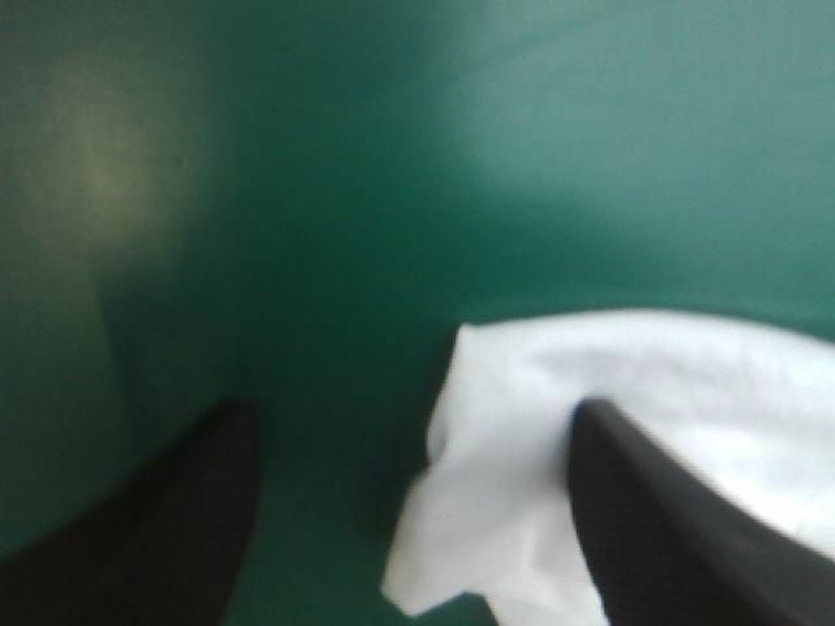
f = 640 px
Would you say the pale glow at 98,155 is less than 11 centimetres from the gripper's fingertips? Yes.
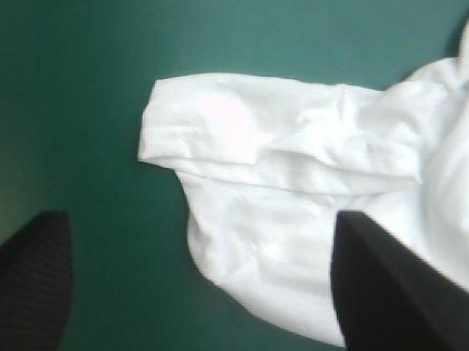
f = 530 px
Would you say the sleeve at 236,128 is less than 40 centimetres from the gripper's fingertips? Yes.
